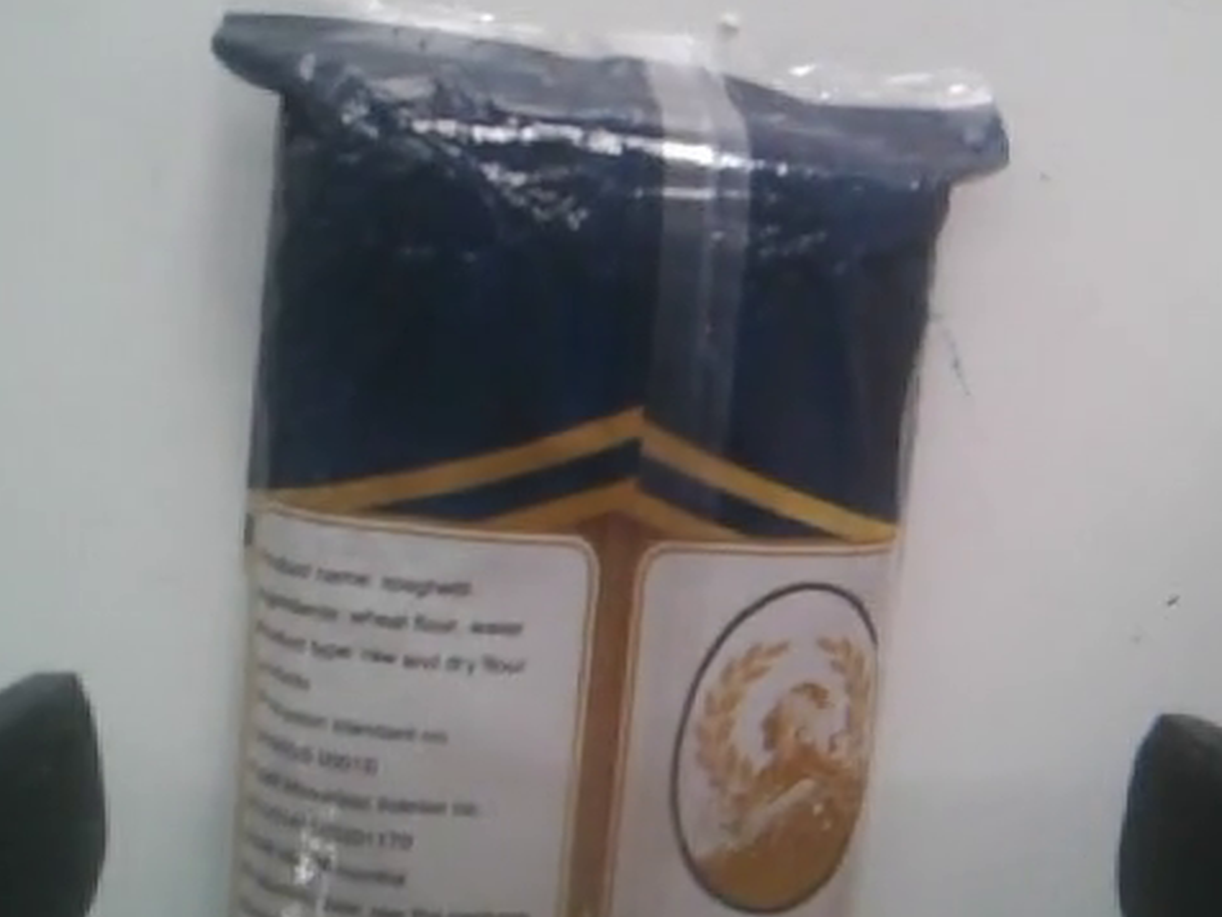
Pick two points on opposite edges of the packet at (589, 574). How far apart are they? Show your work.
Actual span ≈ 7.9 cm
Endpoints: (247, 574), (894, 574)
Span in pixels = 894 − 247 = 647 px
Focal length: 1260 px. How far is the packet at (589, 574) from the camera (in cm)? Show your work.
Depth = focal length × actual span ÷ span in pixels = 1260 × 7.9 ÷ 647 = 15.4 cm
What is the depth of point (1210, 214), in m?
0.191
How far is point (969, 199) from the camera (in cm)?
18.4
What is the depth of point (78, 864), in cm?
11.4
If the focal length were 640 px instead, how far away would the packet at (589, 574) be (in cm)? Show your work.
Depth = focal length × actual span ÷ span in pixels = 640 × 7.9 ÷ 647 = 7.8 cm
